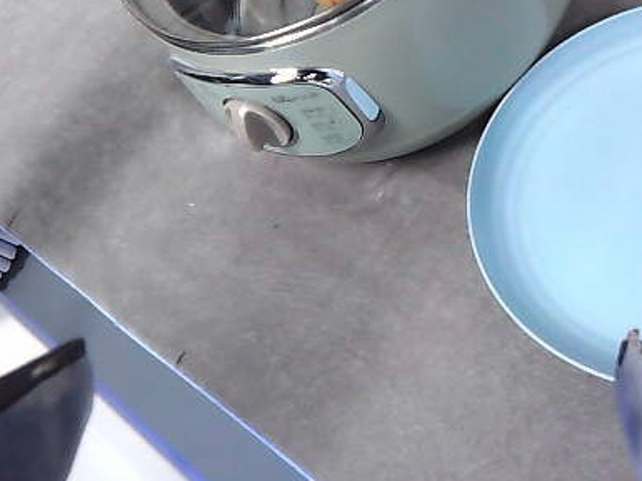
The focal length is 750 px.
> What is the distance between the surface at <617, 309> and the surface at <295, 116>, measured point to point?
Around 18.4 centimetres.
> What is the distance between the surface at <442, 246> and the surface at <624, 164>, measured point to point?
Around 10.5 centimetres.
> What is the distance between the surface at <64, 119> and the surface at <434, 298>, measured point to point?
Around 36.7 centimetres.
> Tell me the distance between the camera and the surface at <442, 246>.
Around 41.7 centimetres.
